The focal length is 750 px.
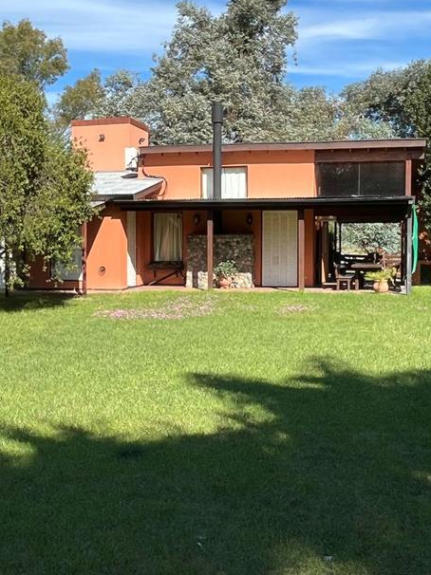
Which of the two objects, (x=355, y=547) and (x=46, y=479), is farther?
(x=46, y=479)

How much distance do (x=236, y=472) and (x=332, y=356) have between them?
5.62 metres

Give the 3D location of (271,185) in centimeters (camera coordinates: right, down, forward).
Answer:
(168, -311, 2281)

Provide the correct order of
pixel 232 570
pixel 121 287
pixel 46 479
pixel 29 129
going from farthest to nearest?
pixel 121 287 → pixel 29 129 → pixel 46 479 → pixel 232 570

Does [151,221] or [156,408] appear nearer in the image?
[156,408]

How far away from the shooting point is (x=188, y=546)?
4.16m

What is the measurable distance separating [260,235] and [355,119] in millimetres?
23978

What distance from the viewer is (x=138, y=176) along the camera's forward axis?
930 inches

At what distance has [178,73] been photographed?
3775cm

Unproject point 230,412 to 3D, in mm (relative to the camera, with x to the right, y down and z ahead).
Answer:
(141, 1216, 7336)

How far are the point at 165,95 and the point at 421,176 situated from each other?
17442 mm

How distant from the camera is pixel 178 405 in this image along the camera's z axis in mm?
7555

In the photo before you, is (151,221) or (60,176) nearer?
(60,176)

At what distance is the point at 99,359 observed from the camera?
10407mm

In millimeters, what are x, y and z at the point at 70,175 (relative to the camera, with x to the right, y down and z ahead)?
(-3289, -2554, 16916)

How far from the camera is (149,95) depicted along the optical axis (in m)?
38.2

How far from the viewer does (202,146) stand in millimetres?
23416

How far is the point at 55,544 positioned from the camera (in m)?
4.16

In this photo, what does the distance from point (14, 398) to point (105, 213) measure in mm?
14460

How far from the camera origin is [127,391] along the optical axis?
8.22 metres

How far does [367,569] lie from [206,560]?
0.84 metres

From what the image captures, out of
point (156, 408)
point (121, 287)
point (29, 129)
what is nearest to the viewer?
point (156, 408)

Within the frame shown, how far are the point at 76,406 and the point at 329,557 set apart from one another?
399cm
